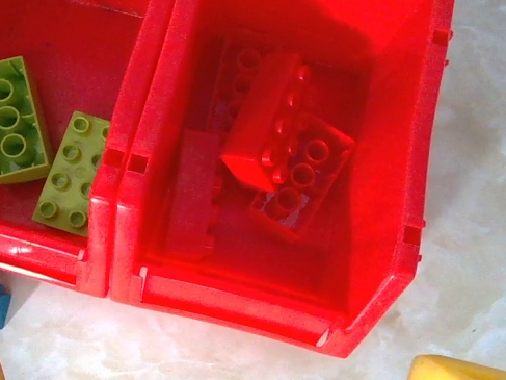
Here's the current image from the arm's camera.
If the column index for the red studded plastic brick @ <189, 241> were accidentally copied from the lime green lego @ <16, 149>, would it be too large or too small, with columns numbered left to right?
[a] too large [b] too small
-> [b]
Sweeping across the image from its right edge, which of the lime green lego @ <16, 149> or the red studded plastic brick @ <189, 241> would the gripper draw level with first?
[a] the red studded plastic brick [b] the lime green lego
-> [a]
